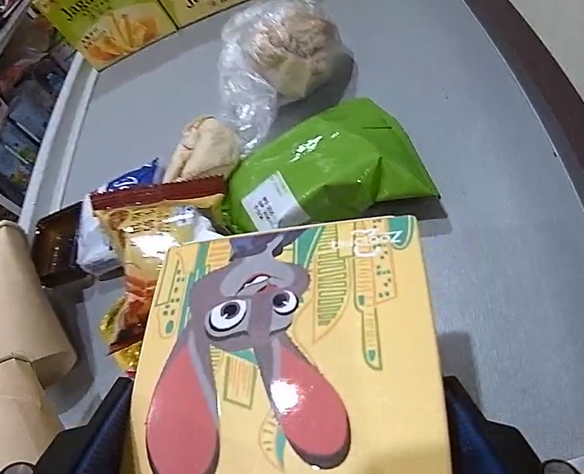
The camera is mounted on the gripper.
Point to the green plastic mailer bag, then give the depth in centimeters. (x=333, y=166), 20.1 cm
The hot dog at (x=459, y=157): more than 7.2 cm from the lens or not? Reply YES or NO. I can't see the hot dog here.
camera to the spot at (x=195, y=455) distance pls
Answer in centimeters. 8.7 cm from the camera.
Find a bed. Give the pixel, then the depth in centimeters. I can't see the bed here.
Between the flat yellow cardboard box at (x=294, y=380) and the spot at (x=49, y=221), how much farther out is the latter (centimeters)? It's 20.8 cm farther away.
